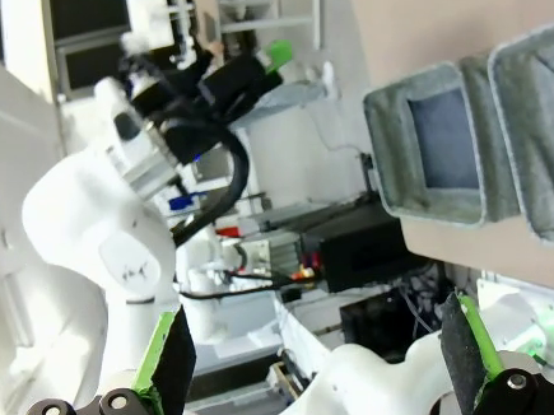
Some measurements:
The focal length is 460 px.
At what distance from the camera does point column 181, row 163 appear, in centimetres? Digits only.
49.2
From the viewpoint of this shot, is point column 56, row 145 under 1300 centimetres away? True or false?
true
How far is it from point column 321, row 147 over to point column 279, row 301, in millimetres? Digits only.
1511
